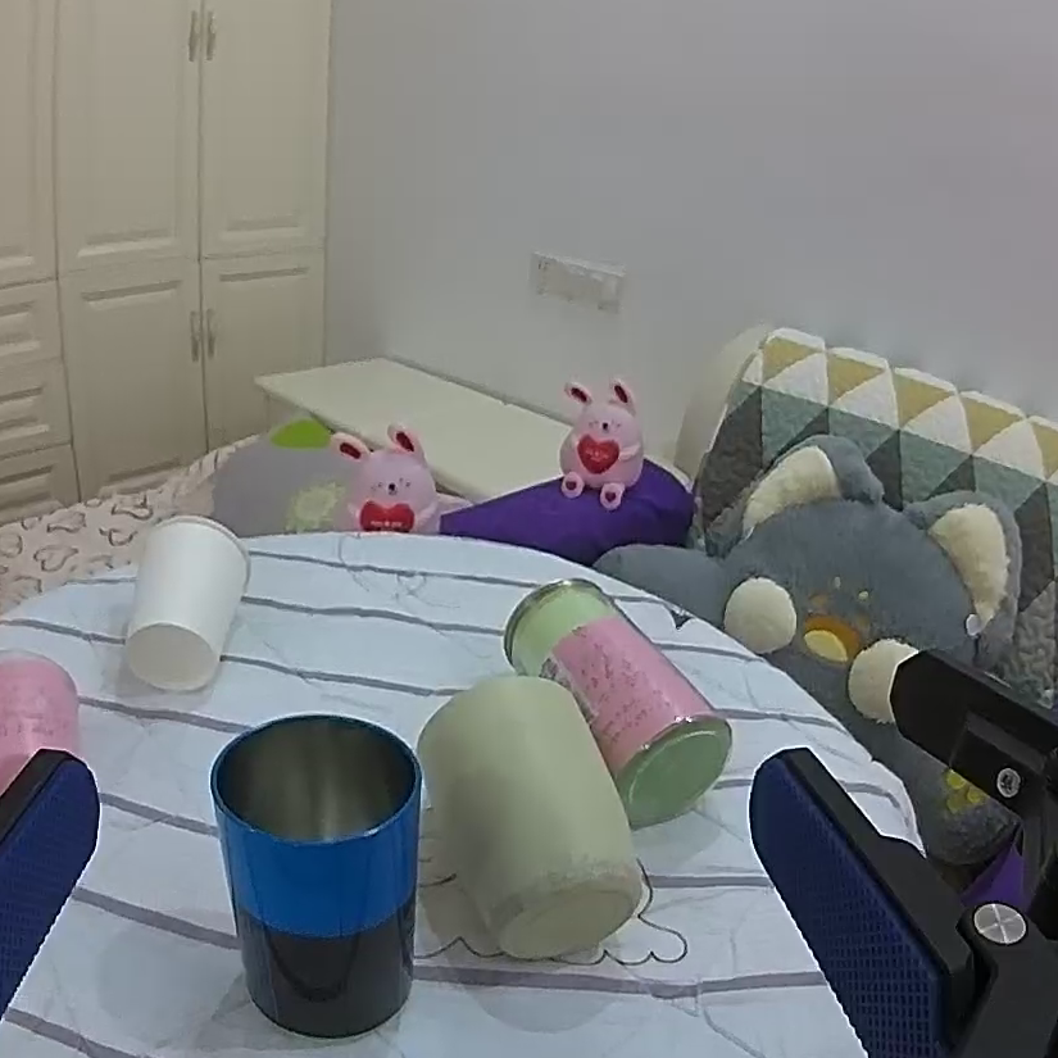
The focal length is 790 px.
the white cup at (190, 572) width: 5.9 cm.
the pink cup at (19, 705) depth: 32.7 cm.
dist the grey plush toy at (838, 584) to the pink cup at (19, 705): 83.4 cm.
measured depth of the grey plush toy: 82.5 cm.
